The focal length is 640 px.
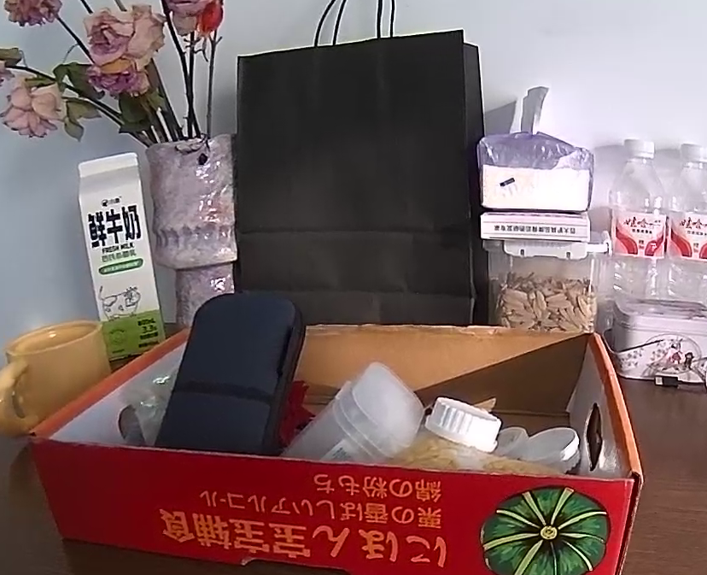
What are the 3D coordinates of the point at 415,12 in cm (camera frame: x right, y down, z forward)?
(6.6, -32.0, 68.0)

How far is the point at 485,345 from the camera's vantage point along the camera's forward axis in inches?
18.83

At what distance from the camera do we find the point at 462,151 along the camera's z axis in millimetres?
588

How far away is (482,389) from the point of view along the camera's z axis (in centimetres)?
48.6

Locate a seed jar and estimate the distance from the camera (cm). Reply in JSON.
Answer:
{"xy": [541, 286], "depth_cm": 59.0}

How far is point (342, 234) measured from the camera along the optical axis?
25.88 inches

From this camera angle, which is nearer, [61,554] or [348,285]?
[61,554]

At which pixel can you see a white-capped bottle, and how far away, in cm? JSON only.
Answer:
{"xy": [464, 427], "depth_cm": 32.2}

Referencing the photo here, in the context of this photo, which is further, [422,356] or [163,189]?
[163,189]

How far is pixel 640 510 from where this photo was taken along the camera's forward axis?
0.339 metres

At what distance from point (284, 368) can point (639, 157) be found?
45.8 centimetres

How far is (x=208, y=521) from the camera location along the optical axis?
304mm

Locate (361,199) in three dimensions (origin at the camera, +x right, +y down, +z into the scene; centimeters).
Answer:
(0.8, -9.0, 64.3)

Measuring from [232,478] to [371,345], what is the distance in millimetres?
225

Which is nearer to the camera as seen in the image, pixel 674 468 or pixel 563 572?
pixel 563 572

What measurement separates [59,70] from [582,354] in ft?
2.145

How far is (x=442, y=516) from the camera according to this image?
27.0 cm

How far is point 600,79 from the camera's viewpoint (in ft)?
2.072

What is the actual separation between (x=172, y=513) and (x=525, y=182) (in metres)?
0.412
